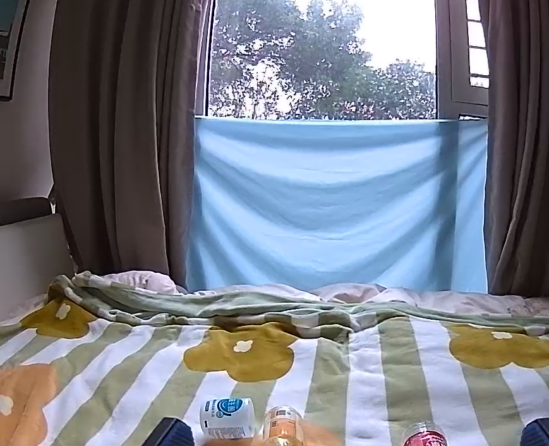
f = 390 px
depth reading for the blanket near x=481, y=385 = 54 centimetres.
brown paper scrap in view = No.
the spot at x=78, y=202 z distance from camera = 126 centimetres.
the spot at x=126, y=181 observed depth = 120 centimetres.
